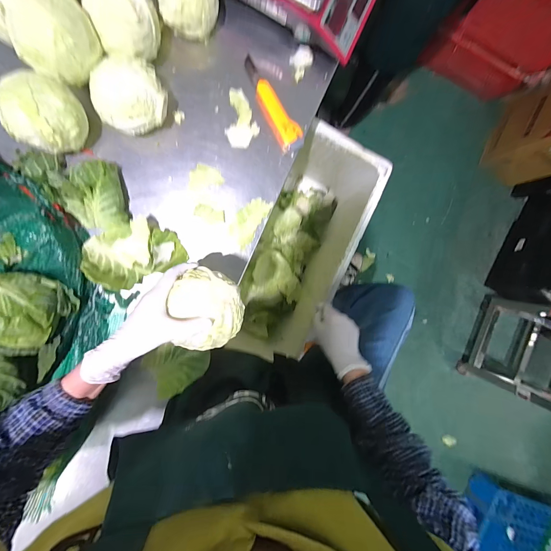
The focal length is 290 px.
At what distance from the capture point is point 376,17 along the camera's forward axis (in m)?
0.903

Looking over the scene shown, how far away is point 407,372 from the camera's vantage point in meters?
1.611

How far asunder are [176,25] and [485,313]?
1.890 metres

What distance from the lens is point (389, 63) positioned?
36.87 inches

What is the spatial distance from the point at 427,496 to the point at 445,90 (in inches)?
75.27

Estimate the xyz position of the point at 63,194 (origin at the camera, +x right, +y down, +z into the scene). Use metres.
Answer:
(-0.383, -0.147, 0.520)

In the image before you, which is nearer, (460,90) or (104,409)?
(104,409)

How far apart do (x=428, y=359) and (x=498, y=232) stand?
83.7 cm

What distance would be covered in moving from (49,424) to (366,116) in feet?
5.299

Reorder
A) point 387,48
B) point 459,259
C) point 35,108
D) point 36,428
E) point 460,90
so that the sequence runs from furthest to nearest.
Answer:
point 459,259
point 460,90
point 387,48
point 35,108
point 36,428

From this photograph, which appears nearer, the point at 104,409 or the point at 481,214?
the point at 104,409

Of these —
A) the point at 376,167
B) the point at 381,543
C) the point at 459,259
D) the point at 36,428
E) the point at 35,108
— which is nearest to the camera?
the point at 381,543

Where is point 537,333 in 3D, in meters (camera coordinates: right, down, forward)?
(1.479, 0.327, 1.623)

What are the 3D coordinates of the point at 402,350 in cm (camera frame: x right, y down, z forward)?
(71.3, 42.0, 160.8)

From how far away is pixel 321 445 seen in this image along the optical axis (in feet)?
0.929

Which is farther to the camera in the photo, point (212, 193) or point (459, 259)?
point (459, 259)

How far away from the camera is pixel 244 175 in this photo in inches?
22.82

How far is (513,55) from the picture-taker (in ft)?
4.172

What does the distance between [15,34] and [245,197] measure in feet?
1.291

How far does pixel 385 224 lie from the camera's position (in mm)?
1533

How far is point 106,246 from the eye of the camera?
54.4 centimetres

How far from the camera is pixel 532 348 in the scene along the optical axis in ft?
5.434

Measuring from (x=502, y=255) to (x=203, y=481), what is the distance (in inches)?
78.34
